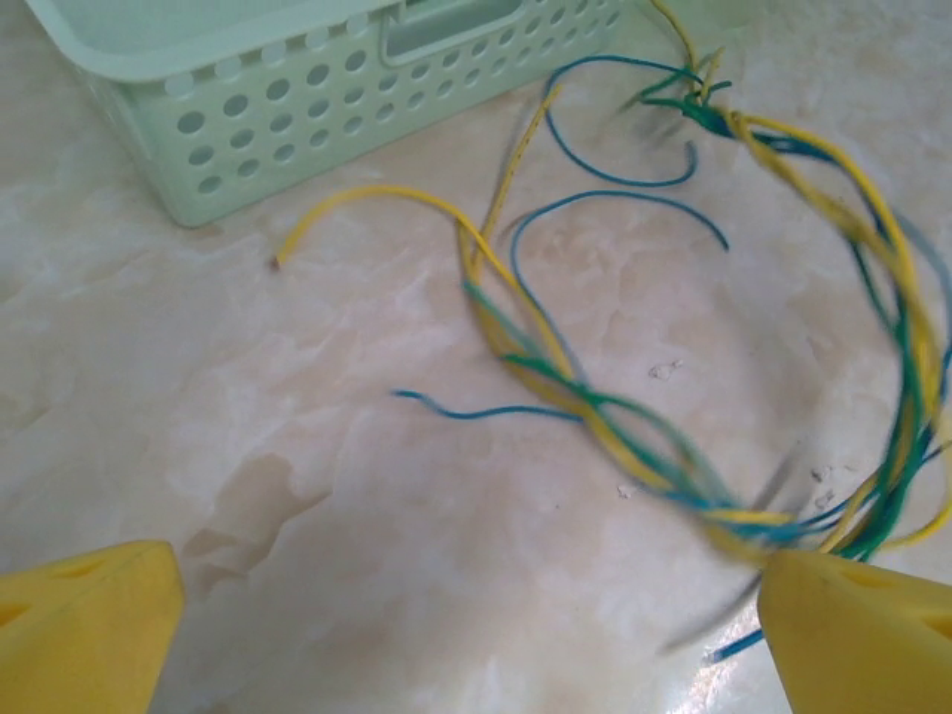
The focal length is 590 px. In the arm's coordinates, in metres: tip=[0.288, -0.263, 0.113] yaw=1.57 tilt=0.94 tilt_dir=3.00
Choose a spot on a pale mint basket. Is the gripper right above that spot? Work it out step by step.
Pale mint basket: at (235, 100)
Where the gripper would land: (407, 613)
Offset right in the picture ≈ -0.065 m
Offset up in the picture ≈ 0.136 m
Picture right, in the arm's axes = (cos(yaw), sin(yaw)) = (cos(1.57), sin(1.57)) = (0.001, 1.000)
Picture up, in the arm's axes = (-sin(yaw), cos(yaw)) = (-1.000, 0.001)
Move = offset right × picture right + offset up × picture up = -0.065 × (0.001, 1.000) + 0.136 × (-1.000, 0.001) = (-0.136, -0.065) m
New position = tip + move = (0.288, -0.263) + (-0.136, -0.065) = (0.152, -0.328) m
Distance to move = √((-0.136)² + (-0.065)²) = 0.151 m
Lined up (within 0.02 m)? 0.151 ≥ 0.02, so no
